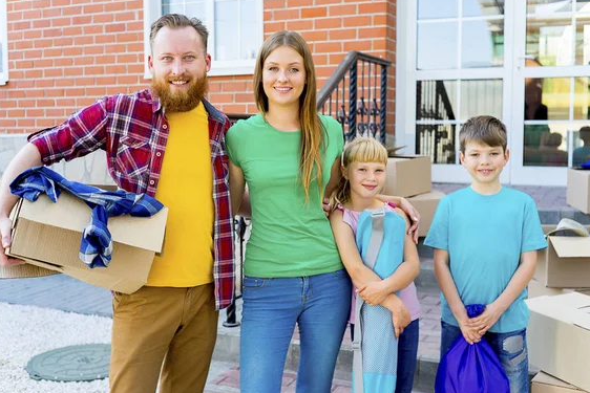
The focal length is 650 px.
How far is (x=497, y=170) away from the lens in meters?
2.40

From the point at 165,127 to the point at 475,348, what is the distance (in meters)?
1.31

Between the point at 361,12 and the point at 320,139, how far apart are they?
3494mm

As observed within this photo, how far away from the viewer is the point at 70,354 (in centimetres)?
383

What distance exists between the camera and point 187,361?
7.09 ft

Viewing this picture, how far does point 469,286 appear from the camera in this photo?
2.36 meters

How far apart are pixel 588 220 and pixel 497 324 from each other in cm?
234

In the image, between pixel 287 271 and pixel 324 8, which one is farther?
pixel 324 8

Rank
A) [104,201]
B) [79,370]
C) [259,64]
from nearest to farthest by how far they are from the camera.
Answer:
[104,201] < [259,64] < [79,370]

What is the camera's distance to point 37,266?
194cm

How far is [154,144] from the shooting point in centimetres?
205

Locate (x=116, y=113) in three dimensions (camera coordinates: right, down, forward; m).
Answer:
(-0.56, -0.26, 2.04)

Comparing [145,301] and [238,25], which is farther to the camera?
[238,25]

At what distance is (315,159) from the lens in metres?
2.13

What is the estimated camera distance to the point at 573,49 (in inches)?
212

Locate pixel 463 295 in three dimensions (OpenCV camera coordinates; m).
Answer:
(0.61, 0.36, 2.38)

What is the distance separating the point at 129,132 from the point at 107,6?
4.90 meters

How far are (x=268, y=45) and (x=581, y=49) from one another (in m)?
4.11

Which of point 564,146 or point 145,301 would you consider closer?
point 145,301

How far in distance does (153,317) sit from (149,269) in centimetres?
19

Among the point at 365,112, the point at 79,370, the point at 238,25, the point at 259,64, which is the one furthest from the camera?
the point at 238,25

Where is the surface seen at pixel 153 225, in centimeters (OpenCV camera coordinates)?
(-41, 9, 190)

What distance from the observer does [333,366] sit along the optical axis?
7.11 ft
